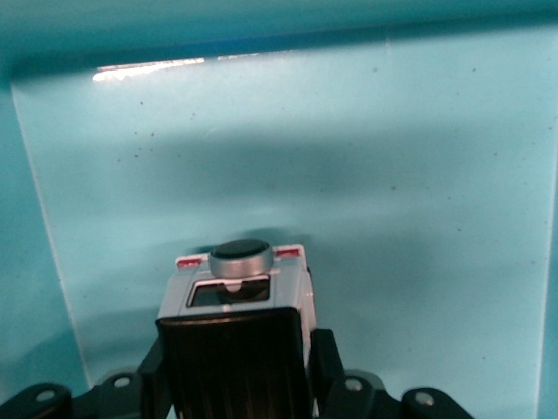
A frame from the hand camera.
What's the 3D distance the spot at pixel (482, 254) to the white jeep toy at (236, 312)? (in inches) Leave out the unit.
5
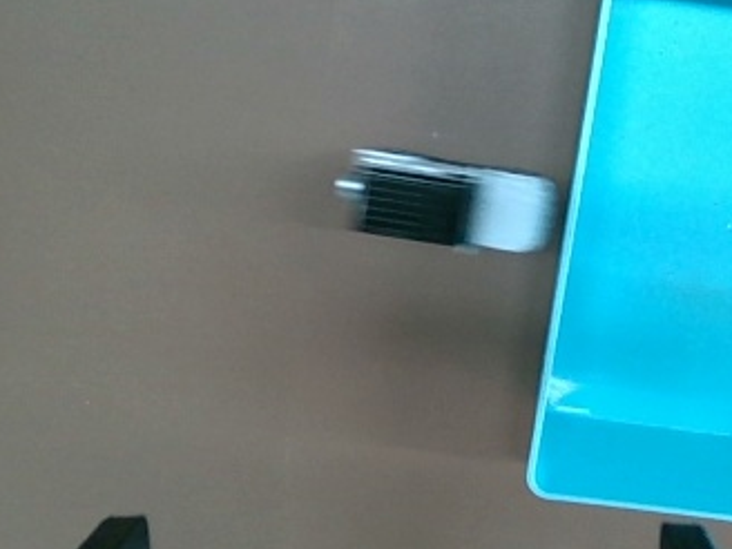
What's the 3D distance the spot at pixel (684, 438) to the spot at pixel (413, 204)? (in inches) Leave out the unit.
10
